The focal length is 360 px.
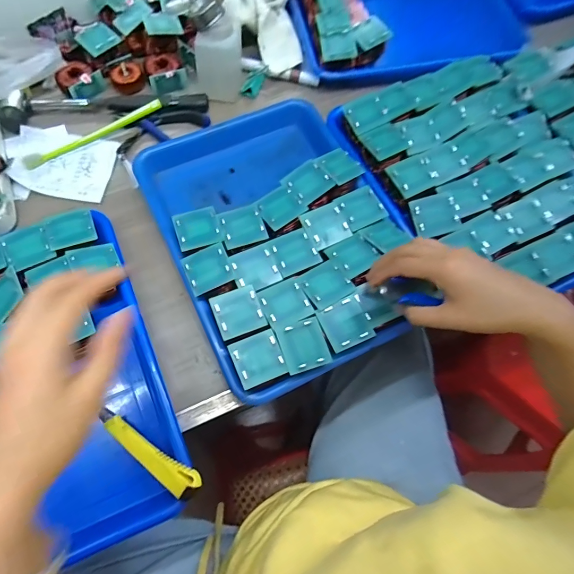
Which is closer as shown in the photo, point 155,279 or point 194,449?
point 155,279

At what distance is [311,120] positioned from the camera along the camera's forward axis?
483 millimetres

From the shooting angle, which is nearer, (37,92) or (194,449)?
(37,92)

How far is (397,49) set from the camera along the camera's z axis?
0.90 meters

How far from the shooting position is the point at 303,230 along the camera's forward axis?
0.39 meters

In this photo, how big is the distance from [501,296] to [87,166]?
477 millimetres

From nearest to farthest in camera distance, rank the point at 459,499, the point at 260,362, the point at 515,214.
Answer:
the point at 459,499, the point at 260,362, the point at 515,214

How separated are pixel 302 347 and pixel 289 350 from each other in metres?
0.01

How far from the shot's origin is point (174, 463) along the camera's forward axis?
0.30 meters

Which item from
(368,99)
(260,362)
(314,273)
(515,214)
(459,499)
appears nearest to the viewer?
(459,499)

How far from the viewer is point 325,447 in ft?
1.66

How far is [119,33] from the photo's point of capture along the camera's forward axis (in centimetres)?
48.2

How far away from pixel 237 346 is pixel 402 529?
0.19 m

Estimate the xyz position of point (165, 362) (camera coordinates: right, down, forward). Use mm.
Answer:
(-130, 80, 364)

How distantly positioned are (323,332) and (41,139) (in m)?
0.44

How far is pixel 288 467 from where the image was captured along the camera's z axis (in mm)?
552

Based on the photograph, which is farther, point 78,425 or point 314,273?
point 314,273

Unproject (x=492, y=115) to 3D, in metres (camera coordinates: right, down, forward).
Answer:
(0.265, -0.224, 0.509)

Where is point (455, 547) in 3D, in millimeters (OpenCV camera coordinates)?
(90, 142, 202)

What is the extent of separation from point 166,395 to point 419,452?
13.45 inches

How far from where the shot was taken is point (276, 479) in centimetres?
54.3

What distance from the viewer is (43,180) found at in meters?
0.43

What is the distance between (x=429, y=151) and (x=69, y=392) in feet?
1.50
